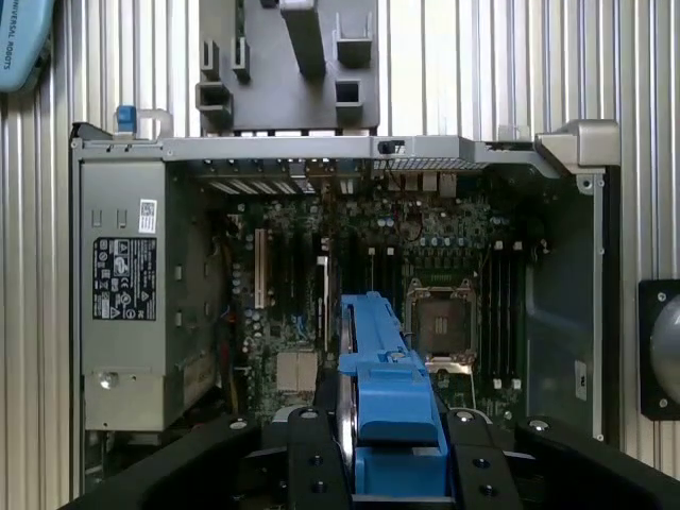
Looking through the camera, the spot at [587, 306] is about 35 centimeters away.
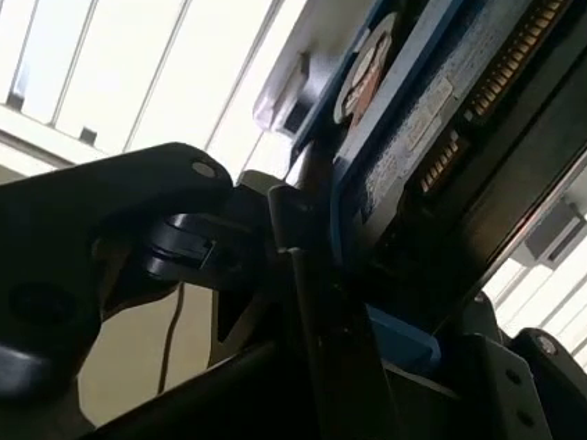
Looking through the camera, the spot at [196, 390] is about 8 centimeters away.
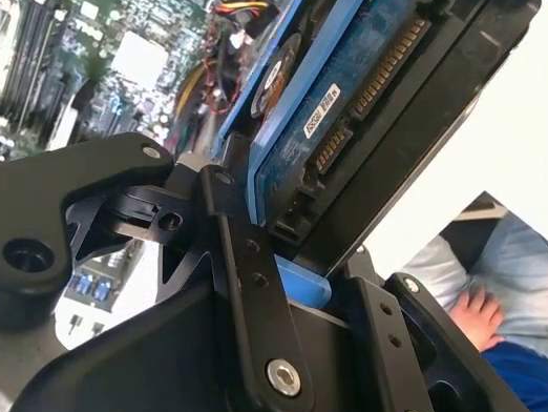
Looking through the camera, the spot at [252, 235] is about 10 centimeters away.
